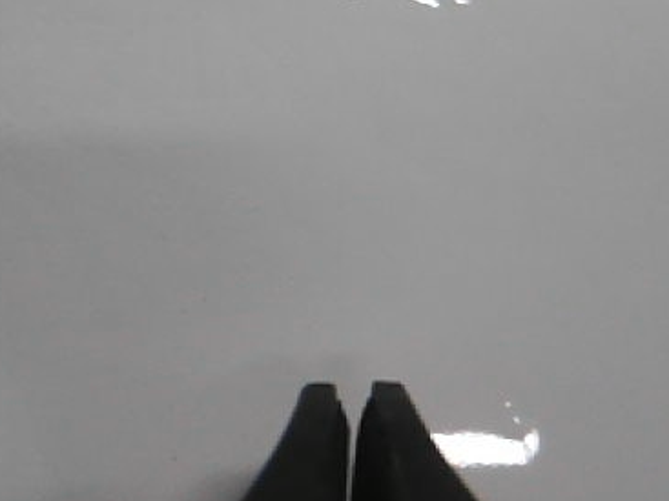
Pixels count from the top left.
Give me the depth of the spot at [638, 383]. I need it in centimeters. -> 15.9 cm.
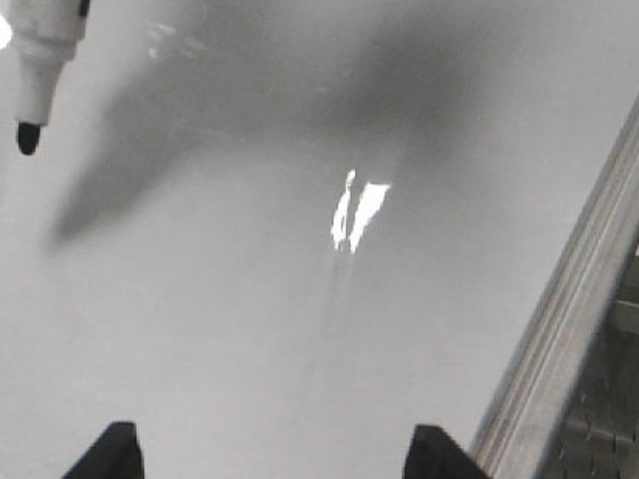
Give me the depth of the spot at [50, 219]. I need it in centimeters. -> 19.8 cm.
